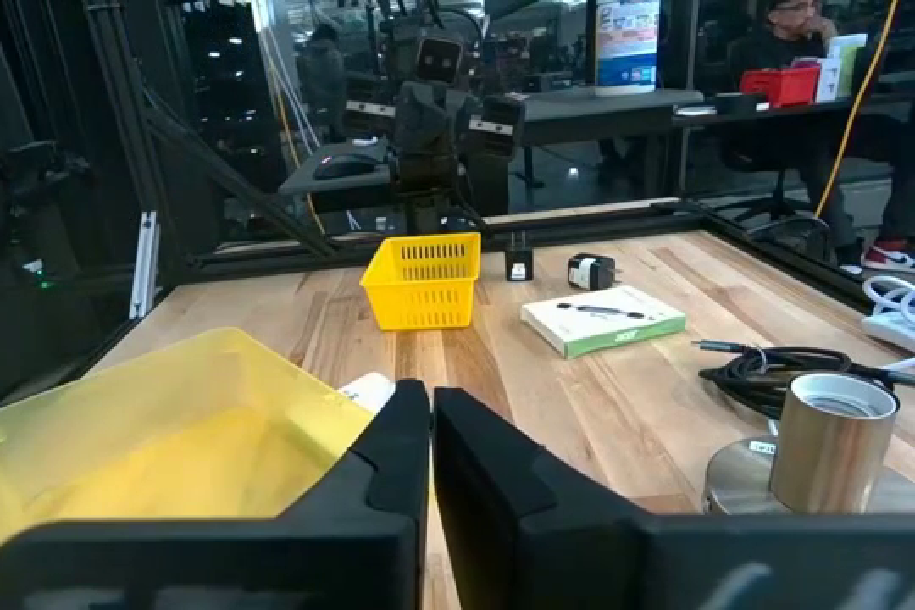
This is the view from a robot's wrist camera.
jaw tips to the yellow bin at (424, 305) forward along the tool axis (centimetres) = 42
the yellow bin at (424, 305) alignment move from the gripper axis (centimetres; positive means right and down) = (3, 13)
